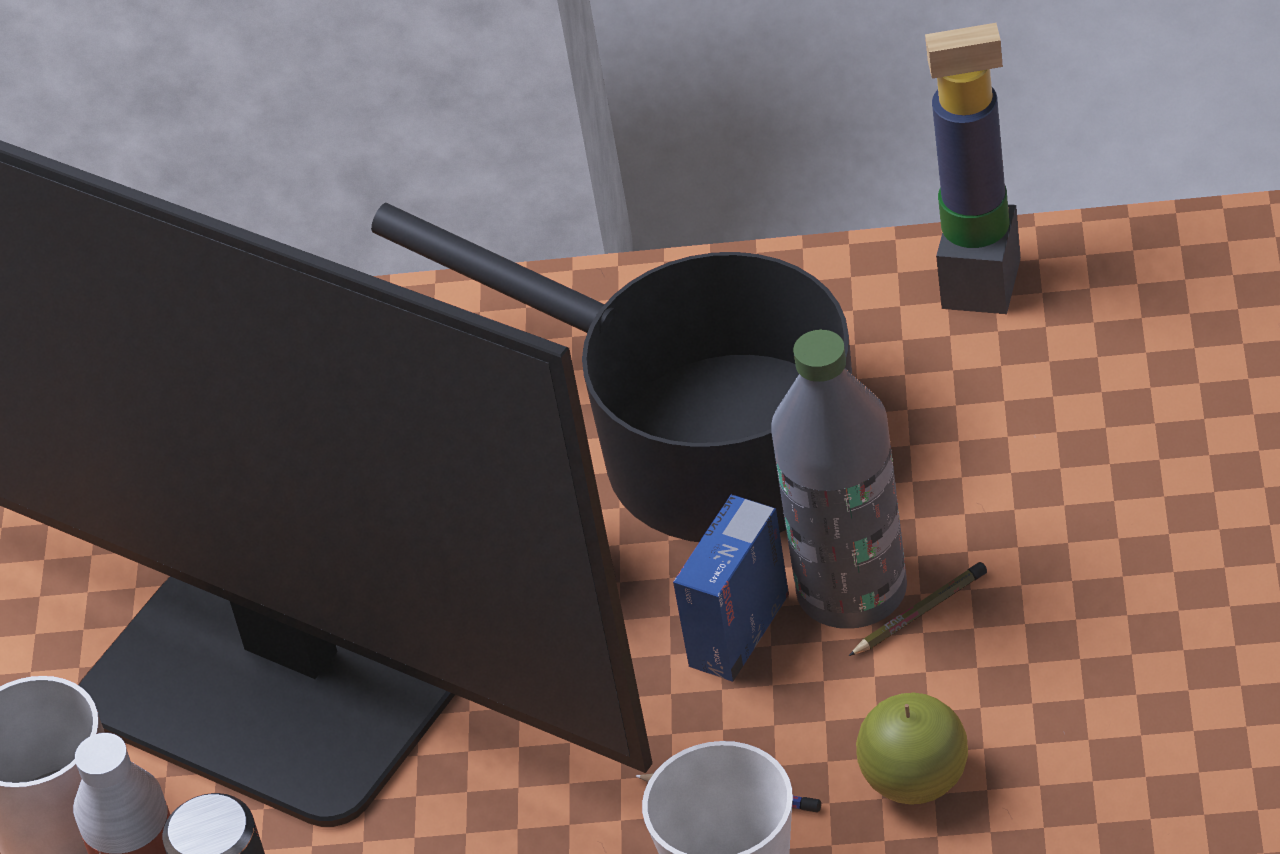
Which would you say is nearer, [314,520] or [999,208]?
[314,520]

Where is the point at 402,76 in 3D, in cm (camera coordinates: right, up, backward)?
(-21.1, 31.1, -366.4)

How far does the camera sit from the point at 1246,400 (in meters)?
2.65

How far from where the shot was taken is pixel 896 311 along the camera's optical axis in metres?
2.75

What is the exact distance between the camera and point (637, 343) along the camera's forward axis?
8.840ft

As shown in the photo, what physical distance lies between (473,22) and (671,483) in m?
1.11

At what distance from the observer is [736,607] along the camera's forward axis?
252.0 cm

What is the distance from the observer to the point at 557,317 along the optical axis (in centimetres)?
266.1

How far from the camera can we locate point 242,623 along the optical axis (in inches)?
101.64

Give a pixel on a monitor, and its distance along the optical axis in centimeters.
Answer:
(301,495), 240.8 centimeters

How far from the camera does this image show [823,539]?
2508 mm

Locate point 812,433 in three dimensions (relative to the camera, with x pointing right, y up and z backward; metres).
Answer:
(0.102, -0.004, -2.452)

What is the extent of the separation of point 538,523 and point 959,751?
0.32 m

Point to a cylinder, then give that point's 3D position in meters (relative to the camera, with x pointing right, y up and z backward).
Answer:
(969, 158), at (0.211, 0.172, -2.647)

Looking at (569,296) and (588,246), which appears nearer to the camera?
(569,296)

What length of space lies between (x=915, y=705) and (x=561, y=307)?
386mm

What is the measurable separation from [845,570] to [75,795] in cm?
48.5

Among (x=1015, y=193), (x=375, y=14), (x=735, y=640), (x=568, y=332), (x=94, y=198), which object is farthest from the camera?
(x=1015, y=193)

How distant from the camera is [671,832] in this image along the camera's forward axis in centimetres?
240.9
